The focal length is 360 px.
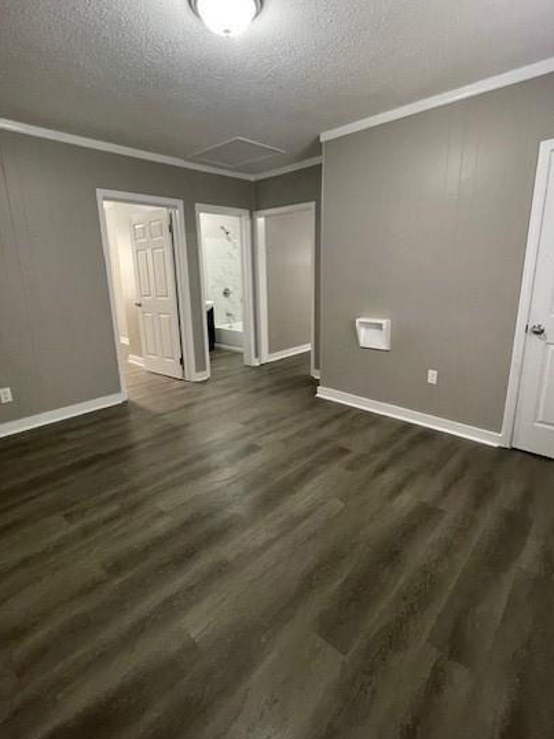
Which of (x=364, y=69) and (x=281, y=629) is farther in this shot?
(x=364, y=69)

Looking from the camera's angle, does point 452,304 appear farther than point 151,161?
No

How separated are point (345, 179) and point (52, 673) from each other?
12.1 ft

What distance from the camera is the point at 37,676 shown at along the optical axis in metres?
1.30

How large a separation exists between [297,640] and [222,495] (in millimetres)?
996

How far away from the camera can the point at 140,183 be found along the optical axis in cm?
365

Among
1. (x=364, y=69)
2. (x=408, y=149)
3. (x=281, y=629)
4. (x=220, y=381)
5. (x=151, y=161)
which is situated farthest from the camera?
(x=220, y=381)

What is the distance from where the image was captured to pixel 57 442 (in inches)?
119

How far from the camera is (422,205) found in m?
2.85

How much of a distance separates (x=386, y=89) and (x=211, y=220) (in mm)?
4460

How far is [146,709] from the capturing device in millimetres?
1202

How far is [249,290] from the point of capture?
16.2 feet

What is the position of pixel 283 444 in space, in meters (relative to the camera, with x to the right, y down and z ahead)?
(0.05, 0.58, 2.90)

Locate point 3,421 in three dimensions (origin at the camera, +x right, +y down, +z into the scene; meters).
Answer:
(-2.38, 0.44, 3.14)

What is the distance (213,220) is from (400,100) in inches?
170

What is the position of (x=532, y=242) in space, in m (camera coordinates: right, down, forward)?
(1.71, -0.86, 2.41)

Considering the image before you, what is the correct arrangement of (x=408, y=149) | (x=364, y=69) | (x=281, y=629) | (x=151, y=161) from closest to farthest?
(x=281, y=629)
(x=364, y=69)
(x=408, y=149)
(x=151, y=161)

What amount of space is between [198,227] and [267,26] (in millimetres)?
2571

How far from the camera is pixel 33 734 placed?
114cm

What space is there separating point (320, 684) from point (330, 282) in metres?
3.01

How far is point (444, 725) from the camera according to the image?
116 centimetres

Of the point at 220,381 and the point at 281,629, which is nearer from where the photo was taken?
the point at 281,629

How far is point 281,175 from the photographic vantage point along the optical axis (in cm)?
438
